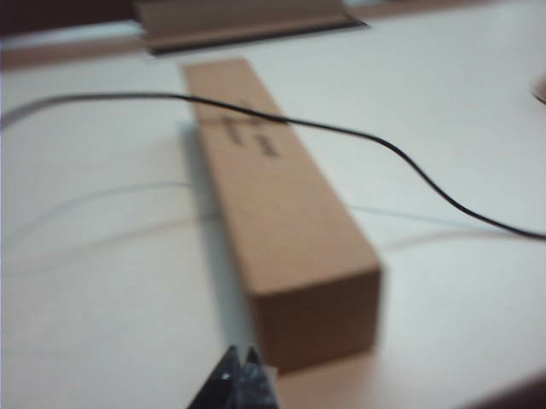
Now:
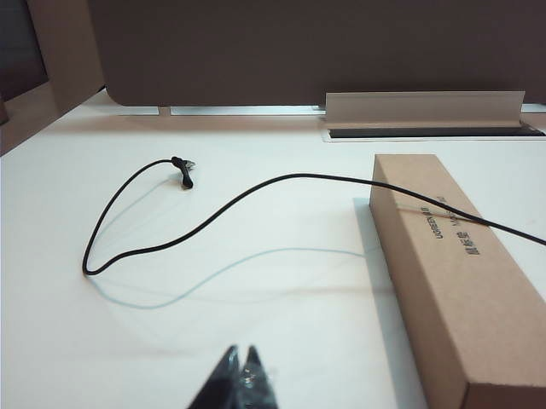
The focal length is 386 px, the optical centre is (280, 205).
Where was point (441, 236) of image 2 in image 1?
[240, 144]
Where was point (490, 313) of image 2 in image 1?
[282, 217]
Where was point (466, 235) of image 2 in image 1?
[265, 138]
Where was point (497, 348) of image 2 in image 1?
[284, 251]
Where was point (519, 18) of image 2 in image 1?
out of view
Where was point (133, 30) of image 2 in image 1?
out of view
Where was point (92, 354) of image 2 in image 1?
out of view
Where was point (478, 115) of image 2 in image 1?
[305, 12]
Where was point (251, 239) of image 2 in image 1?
[51, 194]
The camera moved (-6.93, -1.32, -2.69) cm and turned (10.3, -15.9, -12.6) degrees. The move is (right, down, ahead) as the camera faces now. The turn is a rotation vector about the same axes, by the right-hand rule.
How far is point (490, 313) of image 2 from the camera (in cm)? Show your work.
Match in image 1: (282, 217)
Lens distortion: small
Without the rotation = (282, 217) rotated by (-10.3, 15.9, 12.6) degrees = (382, 302)
Shift in x = 382 - 490 = -108 px
Pixels from centre = 382 - 280 = 102 px
Depth = (focal length · move right - pixels from centre · move ahead) / shift = (386 · (-6.93) - 102 · (-2.69)) / (-108) = (-2674.98 - (-274.38)) / (-108) = -2400.6 / (-108) = 22.2 cm
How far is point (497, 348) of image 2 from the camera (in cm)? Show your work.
Match in image 1: (284, 251)
Lens distortion: small
Without the rotation = (284, 251) rotated by (-10.3, 15.9, 12.6) degrees = (377, 339)
Shift in x = 377 - 497 = -120 px
Pixels from centre = 377 - 280 = 97 px
Depth = (focal length · move right - pixels from centre · move ahead) / shift = (386 · (-6.93) - 97 · (-2.69)) / (-120) = (-2674.98 - (-260.93)) / (-120) = -2414.05 / (-120) = 20.1 cm
